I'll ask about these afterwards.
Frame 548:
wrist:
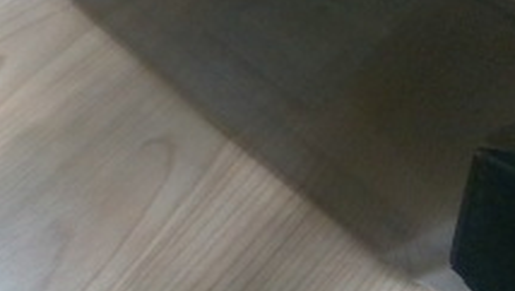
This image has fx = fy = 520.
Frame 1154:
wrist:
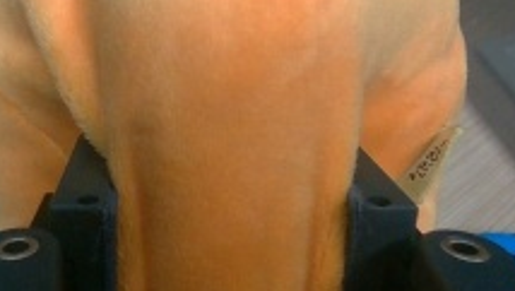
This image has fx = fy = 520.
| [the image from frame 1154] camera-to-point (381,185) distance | 88 millimeters. |
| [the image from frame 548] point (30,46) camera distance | 173 millimeters. |
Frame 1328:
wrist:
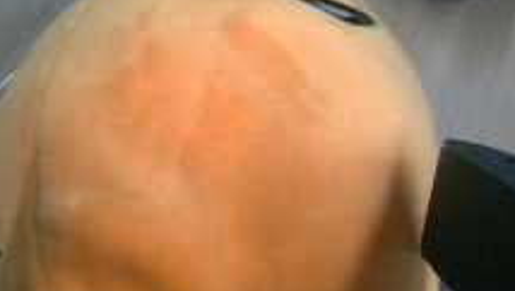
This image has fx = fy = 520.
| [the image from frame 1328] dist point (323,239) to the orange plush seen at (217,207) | 21 millimeters. |
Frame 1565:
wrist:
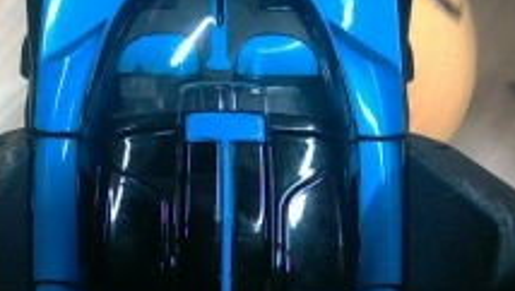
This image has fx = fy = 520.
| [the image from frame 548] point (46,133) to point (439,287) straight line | 125 millimeters. |
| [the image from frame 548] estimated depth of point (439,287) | 158 millimeters. |
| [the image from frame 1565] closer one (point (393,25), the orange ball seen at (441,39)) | Point (393,25). |
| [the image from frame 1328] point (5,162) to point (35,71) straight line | 20 millimeters. |
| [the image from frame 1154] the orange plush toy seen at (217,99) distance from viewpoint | 75 millimeters. |
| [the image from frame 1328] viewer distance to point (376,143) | 100 millimeters. |
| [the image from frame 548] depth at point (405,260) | 156 millimeters. |
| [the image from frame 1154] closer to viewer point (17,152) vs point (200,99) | Point (200,99). |
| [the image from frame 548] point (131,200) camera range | 154 millimeters. |
